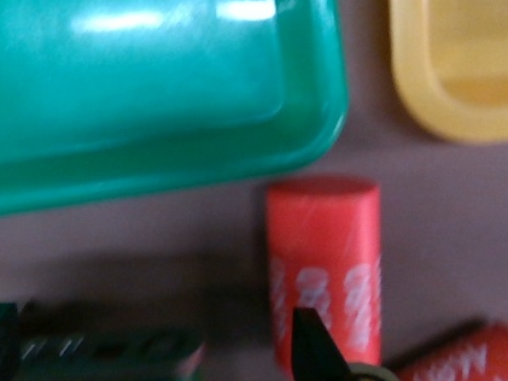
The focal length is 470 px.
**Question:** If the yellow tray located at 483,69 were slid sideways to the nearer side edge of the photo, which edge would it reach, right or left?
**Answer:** Right.

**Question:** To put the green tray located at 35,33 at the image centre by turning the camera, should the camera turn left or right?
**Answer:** Left.

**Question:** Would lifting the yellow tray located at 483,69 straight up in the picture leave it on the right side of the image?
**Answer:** Yes.

